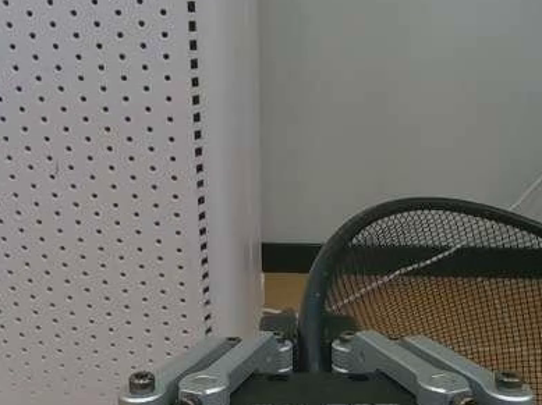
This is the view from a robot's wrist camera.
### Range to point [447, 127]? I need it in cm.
Maybe 93.8cm.

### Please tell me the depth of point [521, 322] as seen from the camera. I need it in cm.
About 87.3cm from the camera.

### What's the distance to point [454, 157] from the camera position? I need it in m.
0.954m.

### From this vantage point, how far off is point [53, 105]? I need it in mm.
That's 434mm.

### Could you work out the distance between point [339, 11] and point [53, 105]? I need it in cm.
Just about 58.5cm.

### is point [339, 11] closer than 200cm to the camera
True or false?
True.

